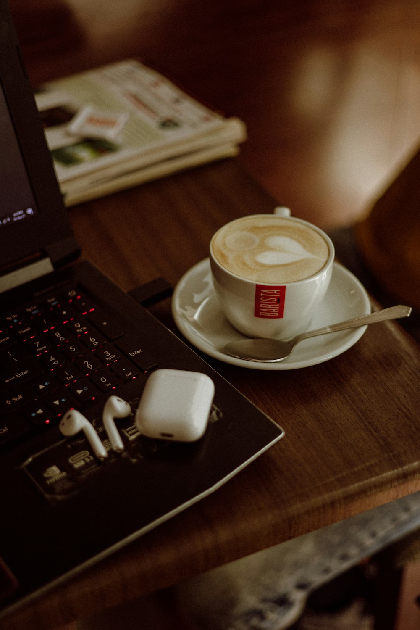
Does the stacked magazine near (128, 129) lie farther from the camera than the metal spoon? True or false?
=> True.
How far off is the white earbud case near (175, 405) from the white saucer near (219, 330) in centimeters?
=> 11.8 cm.
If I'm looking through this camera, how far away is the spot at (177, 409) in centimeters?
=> 51.8 cm.
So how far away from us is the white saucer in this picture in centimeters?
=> 62.5 cm.
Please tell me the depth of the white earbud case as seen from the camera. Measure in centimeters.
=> 52.1 cm.
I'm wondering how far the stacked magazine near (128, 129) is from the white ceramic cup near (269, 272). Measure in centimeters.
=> 32.2 cm.
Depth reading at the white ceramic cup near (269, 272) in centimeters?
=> 59.3 cm.
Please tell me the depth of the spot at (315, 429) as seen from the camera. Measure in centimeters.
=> 55.8 cm.
